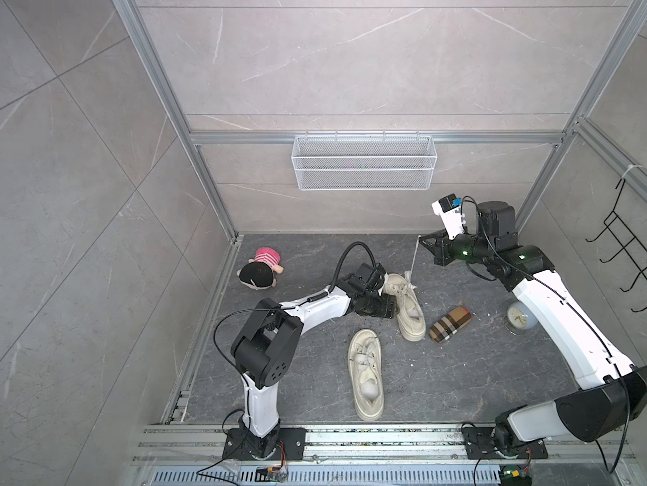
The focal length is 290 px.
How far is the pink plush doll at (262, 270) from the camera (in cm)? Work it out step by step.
Endpoints: (246, 287), (279, 254)
Physical span ≈ 16.8 cm
Apparent span = √((279 - 246)² + (287 - 254)²) = 47 px
Depth = focal length · physical span / apparent span = 290 · 16.8 / 47 = 103.7 cm
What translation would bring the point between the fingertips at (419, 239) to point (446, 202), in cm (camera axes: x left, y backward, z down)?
-3.4, 11.2, -7.1
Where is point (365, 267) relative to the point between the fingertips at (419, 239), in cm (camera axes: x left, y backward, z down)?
13.5, -2.0, 6.9
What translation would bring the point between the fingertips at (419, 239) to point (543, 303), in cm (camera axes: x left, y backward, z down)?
-14.9, 25.7, 12.0
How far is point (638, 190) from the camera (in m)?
0.692
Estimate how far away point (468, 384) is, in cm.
85.0
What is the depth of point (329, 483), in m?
0.704
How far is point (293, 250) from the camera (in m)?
1.184
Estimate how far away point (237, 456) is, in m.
0.730
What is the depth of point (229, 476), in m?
0.713
